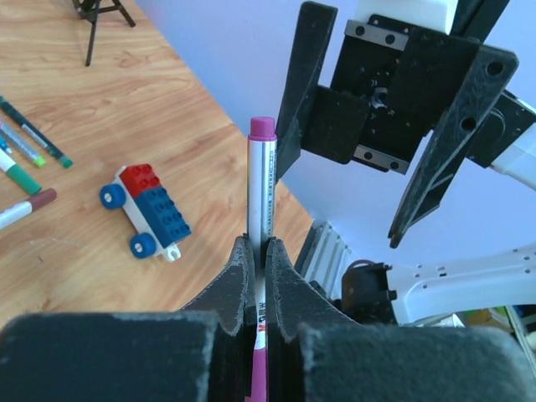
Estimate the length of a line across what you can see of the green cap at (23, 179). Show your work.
Actual span: about 3.1 cm
Edge pixels: (10, 167), (36, 192)
Span in the image = sqrt((36 - 10)^2 + (192 - 167)^2) = 36 px
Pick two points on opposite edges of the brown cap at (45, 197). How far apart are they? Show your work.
Actual span: about 2.4 cm
Edge pixels: (32, 204), (56, 192)
Span in the image = sqrt((56 - 32)^2 + (204 - 192)^2) = 27 px
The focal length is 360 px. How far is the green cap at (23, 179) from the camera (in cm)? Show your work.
Distance from the camera = focal length * actual span / span in the image = 360 * 3.1 / 36 = 31.0 cm
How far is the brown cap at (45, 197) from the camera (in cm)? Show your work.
Distance from the camera = focal length * actual span / span in the image = 360 * 2.4 / 27 = 32.0 cm
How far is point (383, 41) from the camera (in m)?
0.229
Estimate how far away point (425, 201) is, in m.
0.217
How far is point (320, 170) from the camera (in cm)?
76.4
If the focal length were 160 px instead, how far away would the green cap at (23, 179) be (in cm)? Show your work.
Distance from the camera = focal length * actual span / span in the image = 160 * 3.1 / 36 = 13.8 cm
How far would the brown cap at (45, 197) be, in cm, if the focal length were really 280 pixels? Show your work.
Distance from the camera = focal length * actual span / span in the image = 280 * 2.4 / 27 = 24.9 cm
